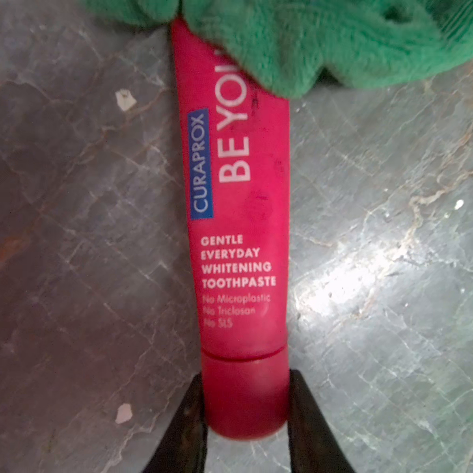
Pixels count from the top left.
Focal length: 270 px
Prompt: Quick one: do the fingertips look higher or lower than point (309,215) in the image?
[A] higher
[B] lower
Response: [B] lower

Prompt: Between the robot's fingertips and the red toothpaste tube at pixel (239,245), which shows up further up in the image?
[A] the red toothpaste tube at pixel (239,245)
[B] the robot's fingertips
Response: [A] the red toothpaste tube at pixel (239,245)

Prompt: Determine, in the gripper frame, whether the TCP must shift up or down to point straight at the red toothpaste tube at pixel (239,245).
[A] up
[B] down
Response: [A] up

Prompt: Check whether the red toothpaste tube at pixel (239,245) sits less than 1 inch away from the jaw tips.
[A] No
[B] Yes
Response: [A] No

